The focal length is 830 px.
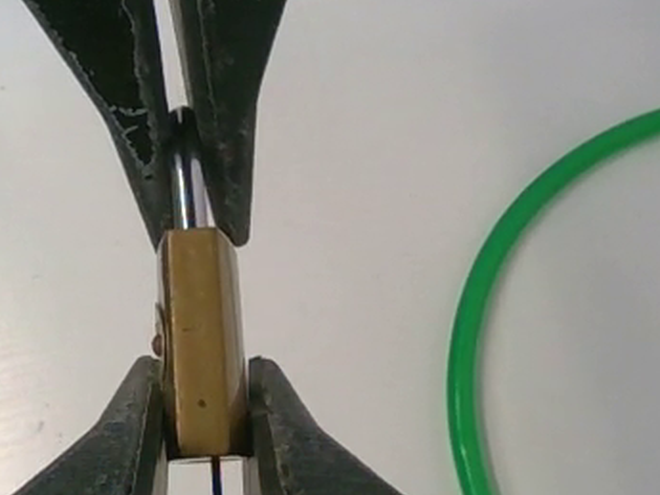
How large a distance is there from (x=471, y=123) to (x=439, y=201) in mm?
49

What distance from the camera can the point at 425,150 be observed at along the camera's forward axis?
0.43 metres

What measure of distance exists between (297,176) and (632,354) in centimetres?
17.5

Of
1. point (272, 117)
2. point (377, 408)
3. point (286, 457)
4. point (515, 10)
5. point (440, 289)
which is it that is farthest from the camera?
point (515, 10)

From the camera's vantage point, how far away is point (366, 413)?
14.48 inches

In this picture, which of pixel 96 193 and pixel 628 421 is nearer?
pixel 628 421

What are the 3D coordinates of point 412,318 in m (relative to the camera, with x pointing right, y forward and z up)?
(0.036, 0.388, -0.033)

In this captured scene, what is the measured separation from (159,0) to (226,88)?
0.049ft

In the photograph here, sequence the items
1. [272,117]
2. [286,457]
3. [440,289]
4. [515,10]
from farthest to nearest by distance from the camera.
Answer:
[515,10] → [272,117] → [440,289] → [286,457]

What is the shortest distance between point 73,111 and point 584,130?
26.4cm

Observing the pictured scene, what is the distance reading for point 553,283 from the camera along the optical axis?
1.305 ft

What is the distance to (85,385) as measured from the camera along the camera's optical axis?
36.8 centimetres

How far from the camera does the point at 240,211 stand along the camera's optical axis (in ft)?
0.44

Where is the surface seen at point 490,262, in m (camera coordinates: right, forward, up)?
(0.072, 0.394, -0.008)

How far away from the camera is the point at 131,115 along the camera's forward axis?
114 millimetres

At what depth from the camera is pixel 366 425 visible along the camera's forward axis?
36.6 cm

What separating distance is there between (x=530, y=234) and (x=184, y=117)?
12.14 inches

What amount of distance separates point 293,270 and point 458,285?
0.08 meters

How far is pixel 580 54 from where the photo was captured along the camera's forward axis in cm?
45.5

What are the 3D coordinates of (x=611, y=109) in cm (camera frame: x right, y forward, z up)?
(13.9, 44.1, 6.9)

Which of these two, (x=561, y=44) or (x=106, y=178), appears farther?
(x=561, y=44)

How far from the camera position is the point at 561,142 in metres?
0.43

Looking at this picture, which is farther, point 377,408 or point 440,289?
point 440,289
